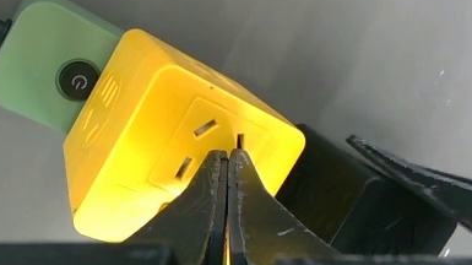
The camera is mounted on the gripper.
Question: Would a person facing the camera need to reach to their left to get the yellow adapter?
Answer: no

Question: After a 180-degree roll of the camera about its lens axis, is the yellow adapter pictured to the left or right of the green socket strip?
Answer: left

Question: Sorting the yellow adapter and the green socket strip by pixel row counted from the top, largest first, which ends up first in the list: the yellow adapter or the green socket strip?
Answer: the yellow adapter

